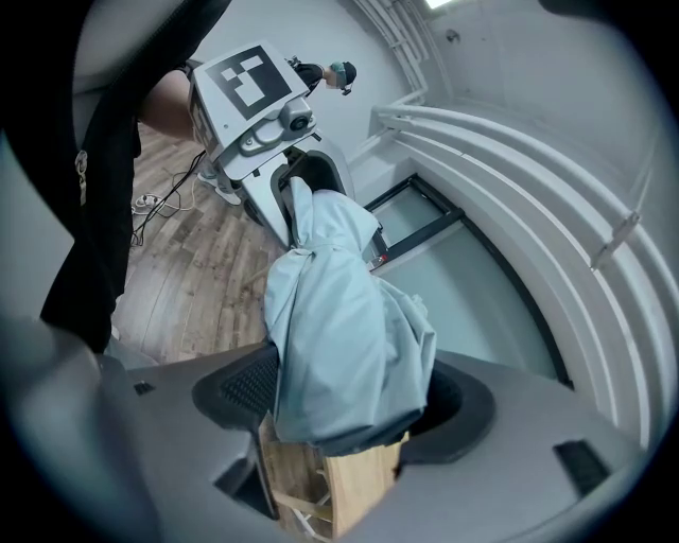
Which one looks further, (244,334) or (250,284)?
(250,284)

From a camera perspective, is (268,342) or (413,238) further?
(413,238)

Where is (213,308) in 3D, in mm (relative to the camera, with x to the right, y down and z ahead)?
(-809, 256, 843)

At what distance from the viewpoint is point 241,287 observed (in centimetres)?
108.4

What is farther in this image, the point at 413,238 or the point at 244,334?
the point at 413,238

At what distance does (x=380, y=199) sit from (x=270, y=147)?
216.9 centimetres

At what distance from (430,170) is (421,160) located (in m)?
0.226

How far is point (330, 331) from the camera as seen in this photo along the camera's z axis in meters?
0.076

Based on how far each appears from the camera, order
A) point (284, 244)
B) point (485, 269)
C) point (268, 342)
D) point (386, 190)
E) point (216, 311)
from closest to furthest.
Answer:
point (268, 342), point (284, 244), point (216, 311), point (485, 269), point (386, 190)

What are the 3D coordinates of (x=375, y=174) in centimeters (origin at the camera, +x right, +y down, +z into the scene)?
(44.9, -123.0, 189.5)

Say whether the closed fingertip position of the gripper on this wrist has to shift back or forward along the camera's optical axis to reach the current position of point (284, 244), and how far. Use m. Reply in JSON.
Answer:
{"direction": "forward", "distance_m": 0.037}

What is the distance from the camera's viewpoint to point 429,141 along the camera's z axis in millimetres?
1374

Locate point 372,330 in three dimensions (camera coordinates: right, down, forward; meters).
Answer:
(0.016, 0.031, 0.076)

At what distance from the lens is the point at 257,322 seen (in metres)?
1.051

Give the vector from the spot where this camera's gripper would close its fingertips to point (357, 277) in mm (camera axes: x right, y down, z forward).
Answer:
(17, -47, -9)

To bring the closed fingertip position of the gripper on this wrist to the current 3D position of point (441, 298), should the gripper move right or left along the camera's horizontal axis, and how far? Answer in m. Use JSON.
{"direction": "right", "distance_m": 0.859}

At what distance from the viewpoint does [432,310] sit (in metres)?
1.214

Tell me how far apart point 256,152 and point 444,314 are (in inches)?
57.31

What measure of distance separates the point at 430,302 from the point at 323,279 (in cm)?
142.2

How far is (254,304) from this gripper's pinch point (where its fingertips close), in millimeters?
1211

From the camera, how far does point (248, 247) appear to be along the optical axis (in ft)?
4.364

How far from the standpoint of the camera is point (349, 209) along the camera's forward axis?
0.480ft

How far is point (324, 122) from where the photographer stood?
1.820m

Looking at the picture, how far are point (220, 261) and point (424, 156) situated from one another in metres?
2.317

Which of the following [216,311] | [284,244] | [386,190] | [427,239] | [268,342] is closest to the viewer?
[268,342]

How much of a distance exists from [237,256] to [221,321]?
56.4cm

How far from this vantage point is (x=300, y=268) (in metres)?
0.102
